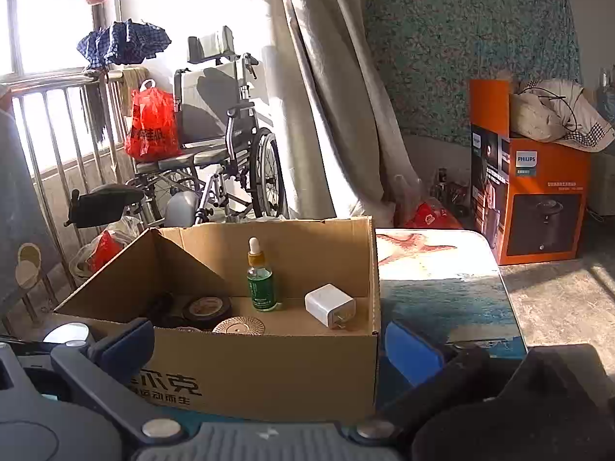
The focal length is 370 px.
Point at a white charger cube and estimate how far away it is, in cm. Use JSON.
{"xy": [329, 304], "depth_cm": 42.9}
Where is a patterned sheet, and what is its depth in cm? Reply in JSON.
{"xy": [446, 21], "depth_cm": 156.8}
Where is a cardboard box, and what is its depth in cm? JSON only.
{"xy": [300, 373], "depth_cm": 27.3}
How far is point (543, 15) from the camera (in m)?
1.343
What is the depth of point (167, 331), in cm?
28.6
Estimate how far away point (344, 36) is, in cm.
120.6
